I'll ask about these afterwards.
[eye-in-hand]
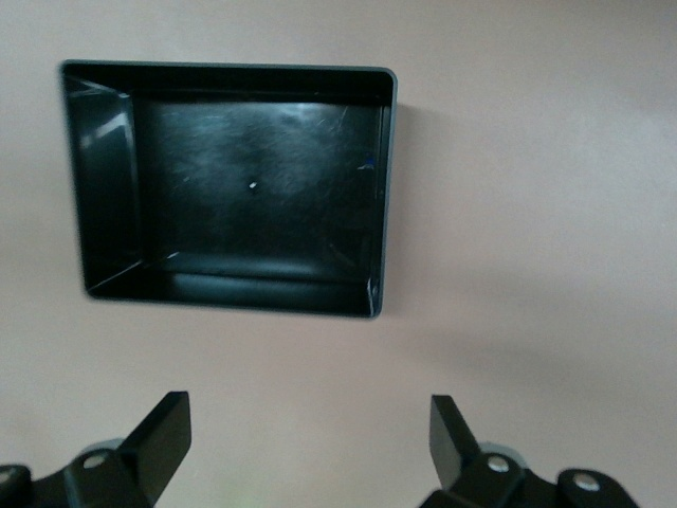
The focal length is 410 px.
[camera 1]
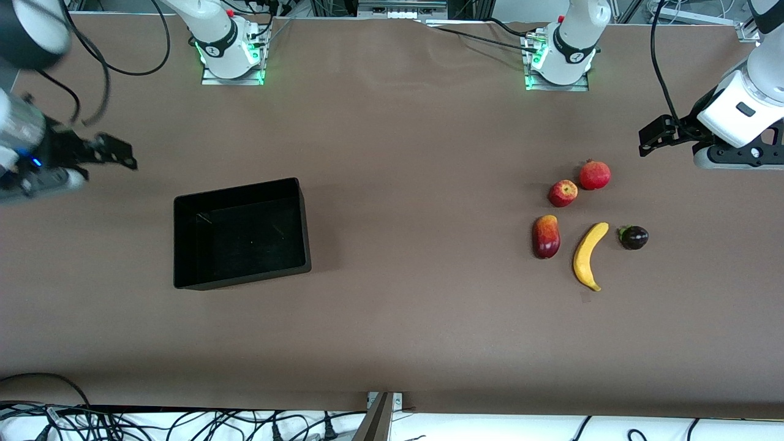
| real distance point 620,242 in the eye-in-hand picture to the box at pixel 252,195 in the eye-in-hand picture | 44.7 cm |
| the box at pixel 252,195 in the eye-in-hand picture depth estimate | 50.3 cm |
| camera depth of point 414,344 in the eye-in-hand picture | 53.3 cm |
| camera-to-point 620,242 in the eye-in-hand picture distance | 48.4 cm |
